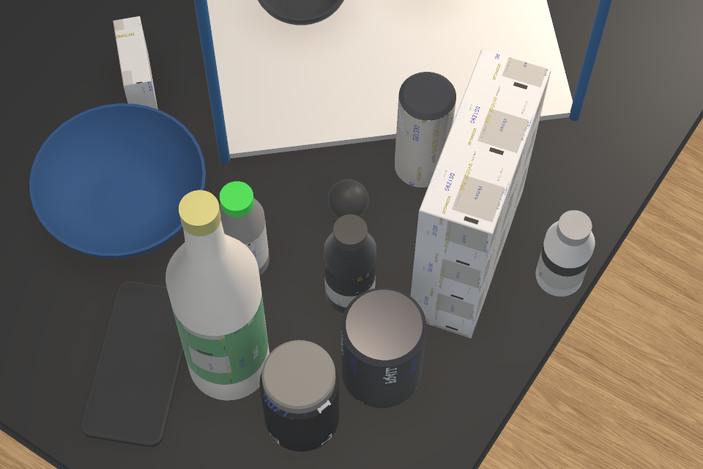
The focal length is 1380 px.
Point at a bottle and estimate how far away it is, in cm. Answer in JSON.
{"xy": [217, 303], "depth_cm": 109.2}
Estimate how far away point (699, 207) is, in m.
2.349
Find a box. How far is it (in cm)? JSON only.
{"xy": [476, 190], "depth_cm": 112.3}
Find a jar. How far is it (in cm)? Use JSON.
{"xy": [300, 396], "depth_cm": 115.1}
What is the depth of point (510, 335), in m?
1.297
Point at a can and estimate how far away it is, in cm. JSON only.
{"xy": [382, 346], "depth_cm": 117.3}
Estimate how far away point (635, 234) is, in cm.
232.5
